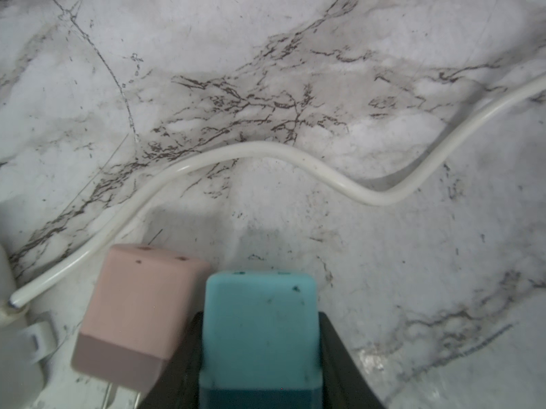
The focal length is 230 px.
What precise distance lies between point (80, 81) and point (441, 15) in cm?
21.7

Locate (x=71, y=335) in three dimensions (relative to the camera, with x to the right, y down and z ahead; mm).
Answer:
(-102, 62, 114)

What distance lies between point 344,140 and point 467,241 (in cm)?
7.4

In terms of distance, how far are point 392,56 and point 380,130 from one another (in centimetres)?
4.3

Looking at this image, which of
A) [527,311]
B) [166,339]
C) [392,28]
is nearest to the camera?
[166,339]

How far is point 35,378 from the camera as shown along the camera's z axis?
103mm

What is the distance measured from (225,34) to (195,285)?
0.133m

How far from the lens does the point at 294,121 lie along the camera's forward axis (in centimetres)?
12.6

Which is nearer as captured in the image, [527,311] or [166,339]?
[166,339]

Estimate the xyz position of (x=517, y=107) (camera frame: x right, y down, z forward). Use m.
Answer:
(0.128, -0.048, 0.122)

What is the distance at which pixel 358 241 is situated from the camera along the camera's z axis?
0.116m

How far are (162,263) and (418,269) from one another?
4.62 inches

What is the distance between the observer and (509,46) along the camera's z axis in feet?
0.418

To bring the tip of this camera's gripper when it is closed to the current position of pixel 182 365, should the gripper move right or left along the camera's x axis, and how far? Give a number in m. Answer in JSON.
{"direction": "left", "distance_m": 0.024}

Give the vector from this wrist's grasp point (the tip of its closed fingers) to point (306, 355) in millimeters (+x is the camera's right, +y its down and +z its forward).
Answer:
(13, -3, -21)

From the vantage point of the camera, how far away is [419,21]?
0.131 m

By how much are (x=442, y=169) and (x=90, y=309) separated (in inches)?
6.76

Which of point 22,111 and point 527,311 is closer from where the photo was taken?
point 527,311

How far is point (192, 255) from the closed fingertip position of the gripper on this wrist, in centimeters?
5.1

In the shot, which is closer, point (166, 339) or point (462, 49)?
point (166, 339)

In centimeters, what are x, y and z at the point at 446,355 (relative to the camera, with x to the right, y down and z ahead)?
(7.9, 6.4, 10.8)

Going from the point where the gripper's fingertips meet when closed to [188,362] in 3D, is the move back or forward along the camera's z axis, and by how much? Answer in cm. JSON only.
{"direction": "back", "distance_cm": 2.7}

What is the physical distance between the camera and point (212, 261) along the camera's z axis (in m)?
0.117

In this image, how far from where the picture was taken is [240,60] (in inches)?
5.20

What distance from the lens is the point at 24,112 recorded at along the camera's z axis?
13.3 cm

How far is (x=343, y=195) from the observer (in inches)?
4.68

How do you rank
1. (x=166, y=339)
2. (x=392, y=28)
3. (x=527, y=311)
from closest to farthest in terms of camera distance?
(x=166, y=339), (x=527, y=311), (x=392, y=28)
